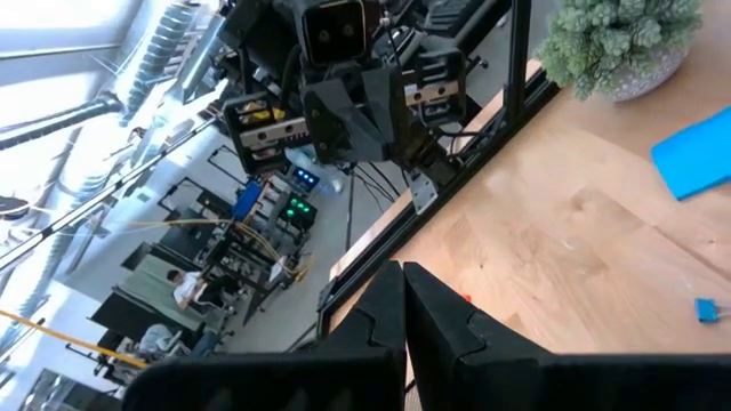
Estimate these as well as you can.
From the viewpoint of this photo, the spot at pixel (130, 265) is 15.0 ft away.
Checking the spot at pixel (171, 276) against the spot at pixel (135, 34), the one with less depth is the spot at pixel (135, 34).
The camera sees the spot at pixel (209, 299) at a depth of 15.3 ft.
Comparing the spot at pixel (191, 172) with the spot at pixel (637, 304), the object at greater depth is the spot at pixel (191, 172).
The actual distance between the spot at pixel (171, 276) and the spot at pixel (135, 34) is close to 9.1 ft.
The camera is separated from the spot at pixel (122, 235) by 15.2 ft.
